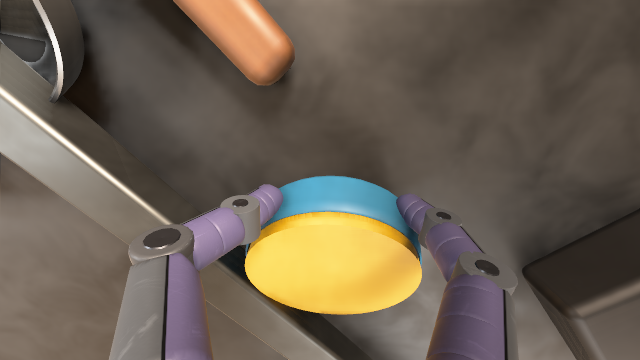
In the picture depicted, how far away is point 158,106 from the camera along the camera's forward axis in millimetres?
153

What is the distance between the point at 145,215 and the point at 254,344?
18.9cm

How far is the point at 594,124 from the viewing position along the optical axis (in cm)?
15.6

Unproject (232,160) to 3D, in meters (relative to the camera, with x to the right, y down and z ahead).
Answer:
(-0.062, -0.014, 0.167)

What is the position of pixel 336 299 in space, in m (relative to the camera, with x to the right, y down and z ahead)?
(0.011, 0.078, 0.154)

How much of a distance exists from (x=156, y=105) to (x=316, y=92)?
0.340 ft

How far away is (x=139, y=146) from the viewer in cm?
16.4

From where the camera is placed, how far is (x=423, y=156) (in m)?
0.165

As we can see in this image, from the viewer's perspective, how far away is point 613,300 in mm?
153

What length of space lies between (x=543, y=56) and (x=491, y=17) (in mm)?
41

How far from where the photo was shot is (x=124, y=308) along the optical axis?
0.200 ft

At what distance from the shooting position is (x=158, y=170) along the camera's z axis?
17.0 centimetres

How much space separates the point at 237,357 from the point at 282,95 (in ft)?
0.899

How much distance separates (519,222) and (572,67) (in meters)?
0.110

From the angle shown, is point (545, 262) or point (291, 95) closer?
point (291, 95)

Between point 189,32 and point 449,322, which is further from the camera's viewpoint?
point 189,32

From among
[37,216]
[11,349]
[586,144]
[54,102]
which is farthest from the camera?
[11,349]

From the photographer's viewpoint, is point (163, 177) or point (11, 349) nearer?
point (163, 177)

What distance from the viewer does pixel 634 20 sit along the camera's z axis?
0.133m

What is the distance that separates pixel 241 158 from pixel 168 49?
7.6cm

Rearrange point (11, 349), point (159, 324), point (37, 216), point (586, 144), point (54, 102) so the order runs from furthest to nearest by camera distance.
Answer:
point (11, 349), point (37, 216), point (586, 144), point (54, 102), point (159, 324)

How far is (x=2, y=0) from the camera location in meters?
0.127

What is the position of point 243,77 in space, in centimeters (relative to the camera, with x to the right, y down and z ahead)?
(-4.7, -6.3, 14.6)
